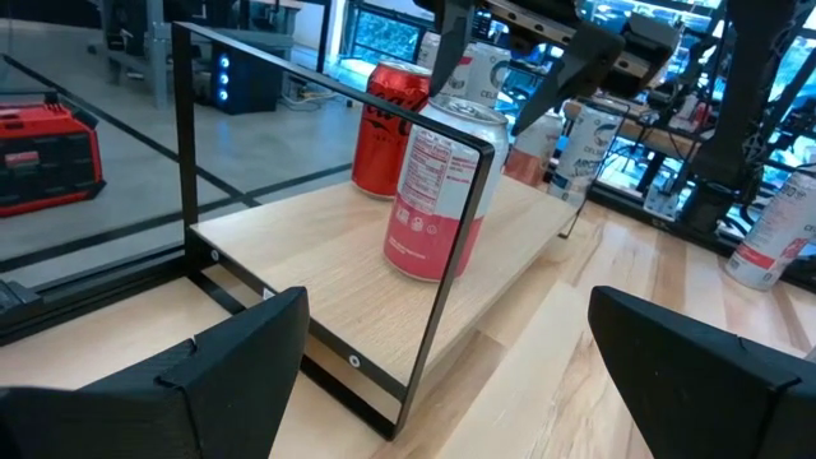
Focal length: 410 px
[request] Suppose the image is mirrored top-to-bottom; is the red can at 398,80 then positioned lower in it than the pink-and-white can at 440,161?
[reply] Yes.
[request] If you read the image row by row starting at the top edge, which of the red can at 398,80 or the pink-and-white can at 440,161 comes up first?
[reply] The red can.
